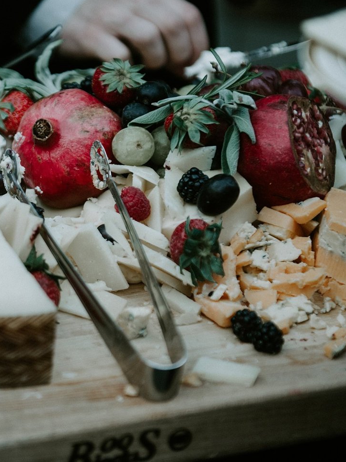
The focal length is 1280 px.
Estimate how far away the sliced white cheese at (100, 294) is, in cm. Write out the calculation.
Opposite edges: (60, 298), (126, 301)
Actual size ≈ 4.3 cm
Size in pixels = √((126 - 60)² + (301 - 298)²) = 66 px
Distance from the camera = focal length × actual size / size in pixels = 1280 × 4.3 / 66 = 83.4 cm
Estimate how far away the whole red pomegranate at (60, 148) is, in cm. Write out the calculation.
Opposite edges: (67, 89), (66, 207)
Actual size ≈ 8.3 cm
Size in pixels = √((67 - 66)² + (207 - 89)²) = 118 px
Distance from the camera = focal length × actual size / size in pixels = 1280 × 8.3 / 118 = 90.0 cm
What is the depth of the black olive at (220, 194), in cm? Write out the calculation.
Opposite edges: (197, 195), (239, 195)
Actual size ≈ 2.7 cm
Size in pixels = 239 - 197 = 42 px
Distance from the camera = focal length × actual size / size in pixels = 1280 × 2.7 / 42 = 82.3 cm
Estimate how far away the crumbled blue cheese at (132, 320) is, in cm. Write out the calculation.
Opposite edges: (115, 321), (148, 321)
Actual size ≈ 2.0 cm
Size in pixels = 148 - 115 = 33 px
Distance from the camera = focal length × actual size / size in pixels = 1280 × 2.0 / 33 = 77.6 cm
